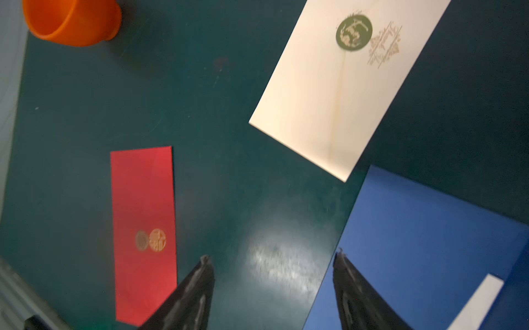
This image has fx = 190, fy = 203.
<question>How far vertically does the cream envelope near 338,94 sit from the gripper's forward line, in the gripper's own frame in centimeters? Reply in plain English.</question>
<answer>In the end effector frame, the vertical misalignment between the approach axis and the cream envelope near 338,94 is 6.4cm up.</answer>
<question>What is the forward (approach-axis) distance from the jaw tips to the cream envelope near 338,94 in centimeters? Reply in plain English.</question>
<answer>In the gripper's forward direction, the gap from the tips to the cream envelope near 338,94 measures 11.5cm.</answer>
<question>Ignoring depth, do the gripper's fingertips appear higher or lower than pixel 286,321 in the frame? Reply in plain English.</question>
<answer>The gripper's fingertips are higher in the frame.</answer>
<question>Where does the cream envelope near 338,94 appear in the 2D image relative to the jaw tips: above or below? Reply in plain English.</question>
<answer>In the 2D image, the cream envelope near 338,94 is above the jaw tips.</answer>
